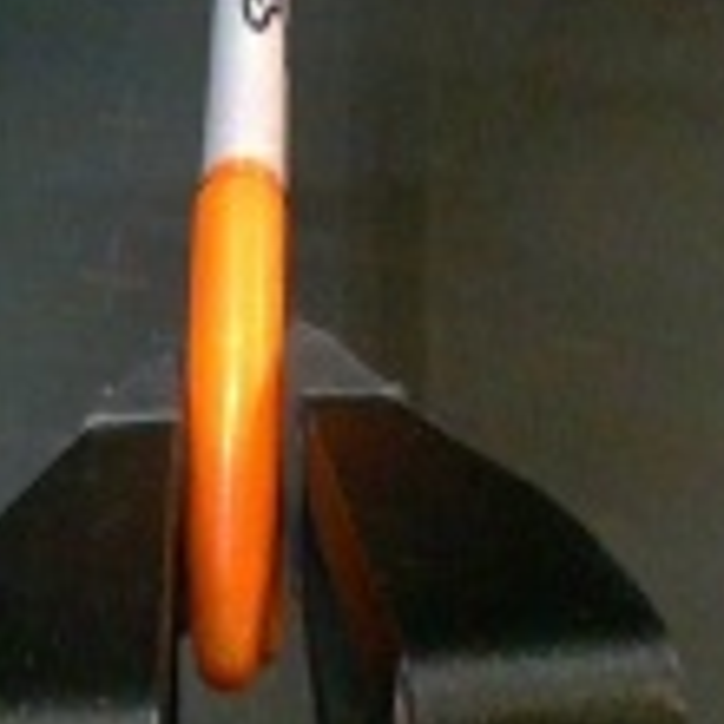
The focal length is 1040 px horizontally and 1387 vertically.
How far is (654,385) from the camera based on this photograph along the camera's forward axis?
305 mm

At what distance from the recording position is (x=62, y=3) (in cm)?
30.6

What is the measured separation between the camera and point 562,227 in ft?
1.028

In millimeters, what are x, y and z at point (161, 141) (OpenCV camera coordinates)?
(-59, -48, 295)

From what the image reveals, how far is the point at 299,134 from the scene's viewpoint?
12.09 inches

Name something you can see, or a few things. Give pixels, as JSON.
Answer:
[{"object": "orange cap", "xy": [227, 444]}]

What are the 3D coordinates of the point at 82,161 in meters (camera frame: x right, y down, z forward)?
(-0.082, -0.044, 0.293)

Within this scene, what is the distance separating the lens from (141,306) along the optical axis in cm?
28.2

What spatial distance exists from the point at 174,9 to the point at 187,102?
0.081 feet

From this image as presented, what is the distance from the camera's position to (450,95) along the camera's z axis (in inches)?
12.52

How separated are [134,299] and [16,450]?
0.045m

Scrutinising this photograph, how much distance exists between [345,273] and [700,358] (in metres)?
0.101

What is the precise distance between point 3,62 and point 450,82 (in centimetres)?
13.7

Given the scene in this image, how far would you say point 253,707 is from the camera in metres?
0.268

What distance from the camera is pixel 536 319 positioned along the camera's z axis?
0.305 metres
